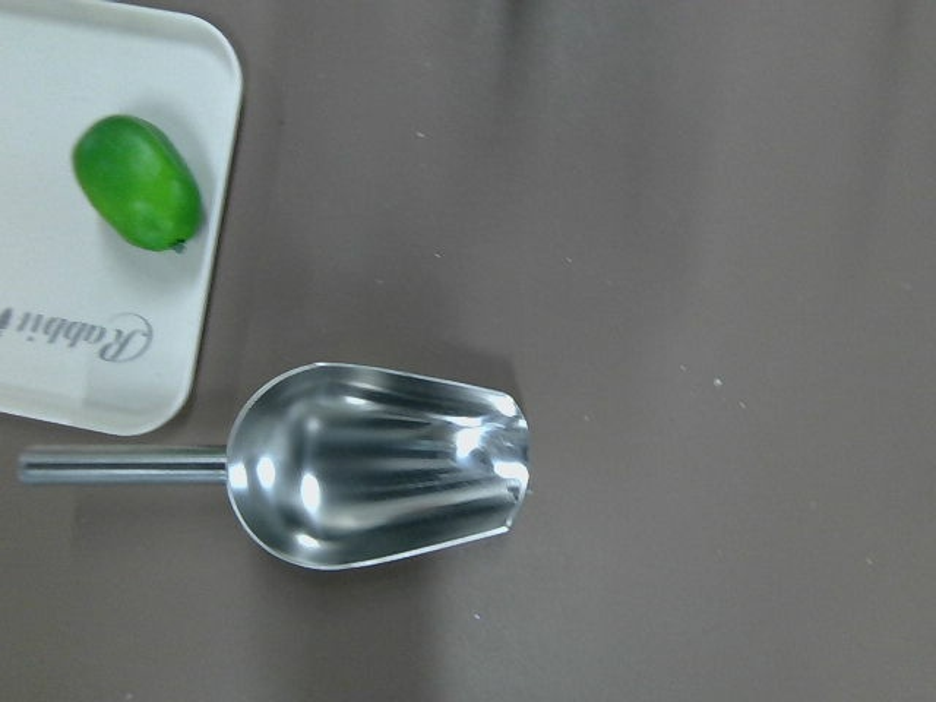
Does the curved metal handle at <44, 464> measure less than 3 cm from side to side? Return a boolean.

true

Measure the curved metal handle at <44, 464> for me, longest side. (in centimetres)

9.0 cm

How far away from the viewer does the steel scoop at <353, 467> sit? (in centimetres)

34.0 cm

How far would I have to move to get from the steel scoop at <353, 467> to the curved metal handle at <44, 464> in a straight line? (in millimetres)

138 mm

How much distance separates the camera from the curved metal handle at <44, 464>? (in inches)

11.9 in

